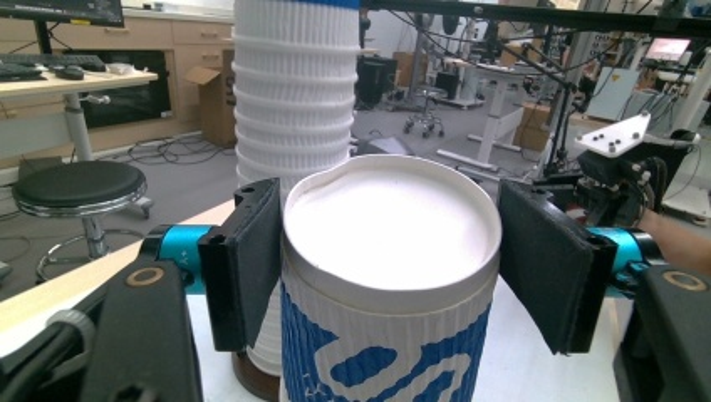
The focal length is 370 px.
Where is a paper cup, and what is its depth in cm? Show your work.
Position in the image: (393, 223)
Opposite edges: (282, 277), (495, 279)
Apparent size = √((495 - 282)² + (279 - 277)²) = 213 px
Physical size ≈ 5.2 cm
Depth = focal length · physical size / apparent size = 370 · 5.2 / 213 = 9.0 cm
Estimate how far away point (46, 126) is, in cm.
156.1
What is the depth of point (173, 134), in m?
2.678
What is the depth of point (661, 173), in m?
0.366
